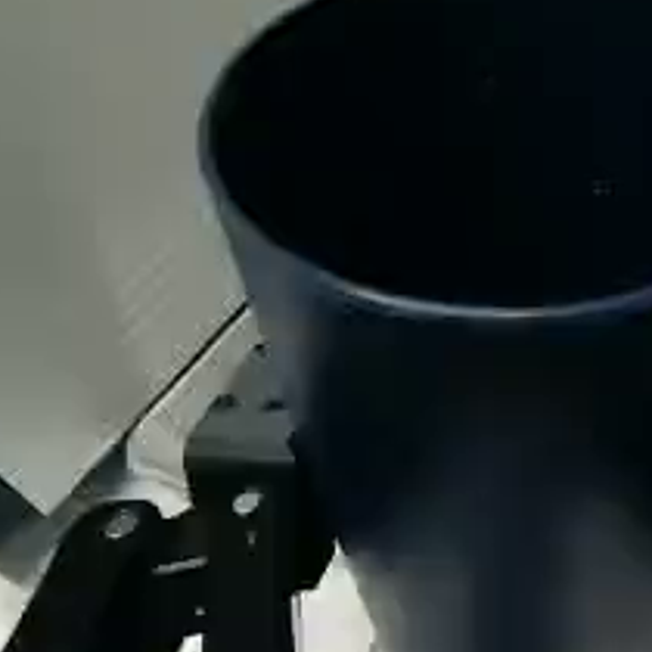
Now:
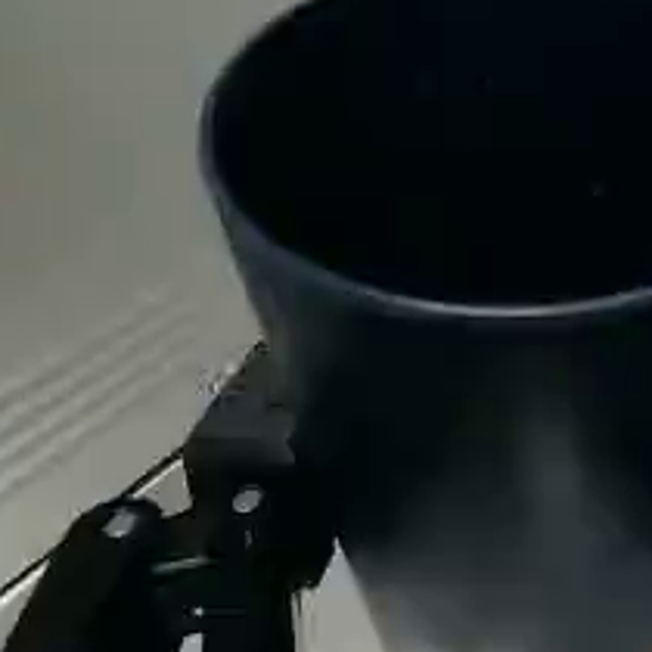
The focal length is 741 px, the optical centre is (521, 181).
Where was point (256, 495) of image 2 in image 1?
on the gripper
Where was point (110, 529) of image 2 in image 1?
on the gripper
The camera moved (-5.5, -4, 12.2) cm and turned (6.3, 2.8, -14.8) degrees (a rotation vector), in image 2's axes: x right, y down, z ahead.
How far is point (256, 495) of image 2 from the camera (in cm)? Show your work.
In image 1: it moves with the camera, so can't triangulate
Depth ≈ 12.0 cm
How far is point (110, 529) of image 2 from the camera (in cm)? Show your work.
In image 1: it moves with the camera, so can't triangulate
Depth ≈ 11.8 cm
